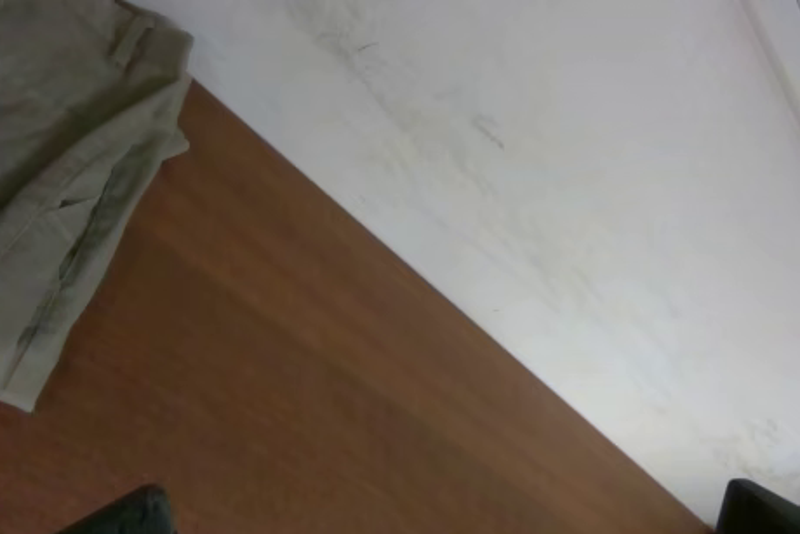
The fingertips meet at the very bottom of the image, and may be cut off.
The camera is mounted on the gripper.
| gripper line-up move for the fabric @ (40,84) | Left 25.5 cm / up 4.8 cm |
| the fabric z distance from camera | 34.7 cm |
